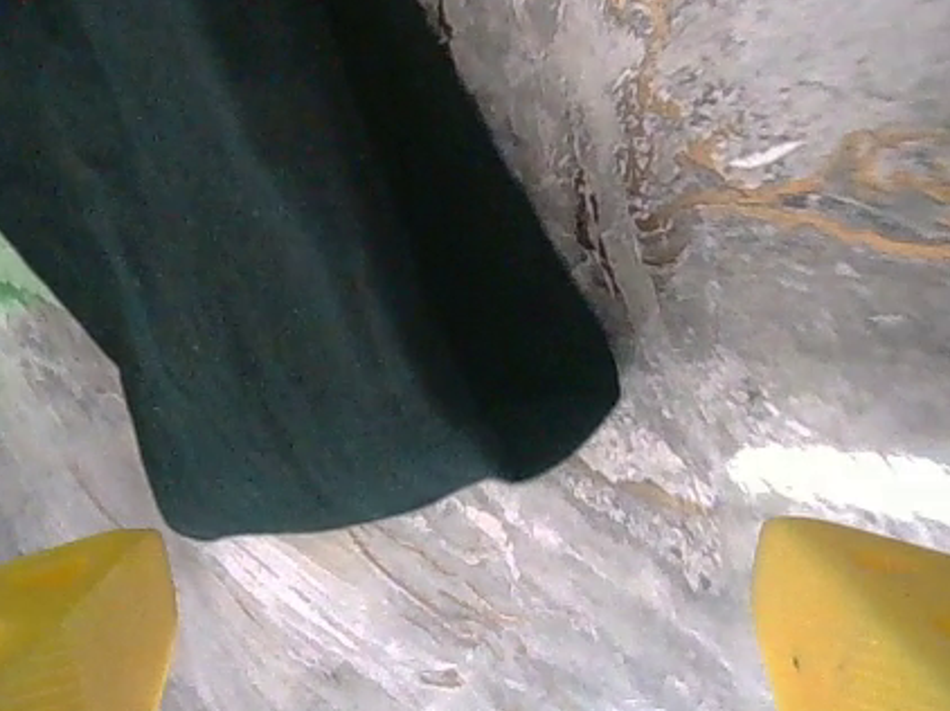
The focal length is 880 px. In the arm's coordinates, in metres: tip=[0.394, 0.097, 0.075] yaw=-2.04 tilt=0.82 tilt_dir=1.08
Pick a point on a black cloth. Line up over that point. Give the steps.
Black cloth: pixel (257, 95)
Spot straight below the gripper: (748, 355)
Offset right in the image ≈ -0.073 m
Offset up in the image ≈ 0.033 m
Image right, in the arm's axes = (cos(yaw), sin(yaw)) = (cos(-2.04), sin(-2.04)) = (-0.452, -0.892)
Image up, in the arm's axes = (-sin(yaw), cos(yaw)) = (0.892, -0.452)
Move = offset right × image right + offset up × image up = -0.073 × (-0.452, -0.892) + 0.033 × (0.892, -0.452) = (0.062, 0.050) m
New position = tip + move = (0.394, 0.097) + (0.062, 0.050) = (0.456, 0.147) m
Length of the move = √(0.062² + 0.050²) = 0.080 m
Lined up before moving (within 0.02 m)? 0.080 ≥ 0.02, so no
